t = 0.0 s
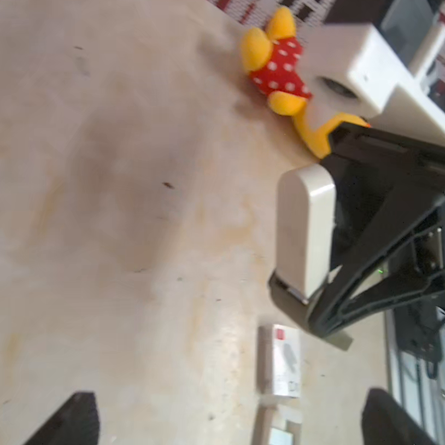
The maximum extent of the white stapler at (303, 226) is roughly 6.2 centimeters.
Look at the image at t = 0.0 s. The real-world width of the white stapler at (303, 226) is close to 2.6 centimeters.
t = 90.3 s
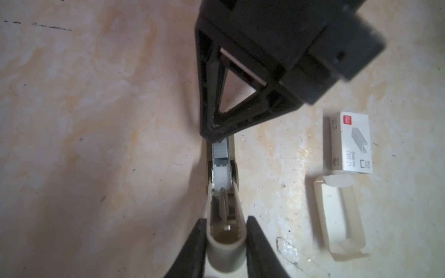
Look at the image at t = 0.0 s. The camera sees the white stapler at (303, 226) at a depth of 16.2 centimeters.
